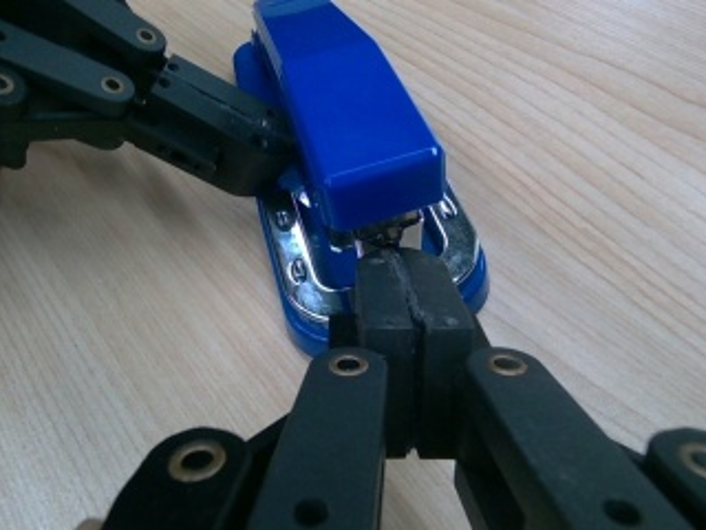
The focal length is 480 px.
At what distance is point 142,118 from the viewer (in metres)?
0.119

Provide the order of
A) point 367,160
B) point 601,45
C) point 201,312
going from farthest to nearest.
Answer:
point 601,45 > point 201,312 > point 367,160

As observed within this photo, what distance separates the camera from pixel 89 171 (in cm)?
17.6

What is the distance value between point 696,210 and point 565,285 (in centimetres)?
4.9

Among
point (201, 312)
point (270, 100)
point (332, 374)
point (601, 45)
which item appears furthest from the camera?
point (601, 45)

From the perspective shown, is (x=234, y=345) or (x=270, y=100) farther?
(x=270, y=100)

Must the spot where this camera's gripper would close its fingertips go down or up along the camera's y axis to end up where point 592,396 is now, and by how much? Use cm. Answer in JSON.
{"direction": "down", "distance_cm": 2.4}

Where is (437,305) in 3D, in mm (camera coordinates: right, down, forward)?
(14, 7, 82)

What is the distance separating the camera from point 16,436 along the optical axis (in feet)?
0.416

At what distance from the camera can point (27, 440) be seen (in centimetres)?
12.6

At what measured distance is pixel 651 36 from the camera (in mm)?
186

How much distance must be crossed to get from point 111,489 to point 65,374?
0.121ft

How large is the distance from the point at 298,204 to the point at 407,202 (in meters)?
0.061

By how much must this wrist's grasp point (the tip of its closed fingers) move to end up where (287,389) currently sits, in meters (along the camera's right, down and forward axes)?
(-0.027, 0.025, 0.015)

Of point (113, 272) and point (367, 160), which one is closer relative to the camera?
point (367, 160)

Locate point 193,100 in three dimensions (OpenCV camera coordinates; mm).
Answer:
(-40, -41, 121)

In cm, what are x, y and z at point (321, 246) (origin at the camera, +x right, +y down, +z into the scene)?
(-0.9, -0.5, 13.2)

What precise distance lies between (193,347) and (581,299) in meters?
0.109

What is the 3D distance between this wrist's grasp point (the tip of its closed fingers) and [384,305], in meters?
0.029

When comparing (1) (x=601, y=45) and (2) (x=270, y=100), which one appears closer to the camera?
(2) (x=270, y=100)

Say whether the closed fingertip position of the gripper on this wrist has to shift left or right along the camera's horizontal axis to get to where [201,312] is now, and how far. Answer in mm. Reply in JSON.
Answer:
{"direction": "left", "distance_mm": 54}

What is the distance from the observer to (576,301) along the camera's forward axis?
0.432 feet

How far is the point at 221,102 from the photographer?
0.125 meters

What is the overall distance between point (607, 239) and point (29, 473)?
0.170m

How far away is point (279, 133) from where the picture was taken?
128mm

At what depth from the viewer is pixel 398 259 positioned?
0.098 metres

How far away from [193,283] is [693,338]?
0.459 ft
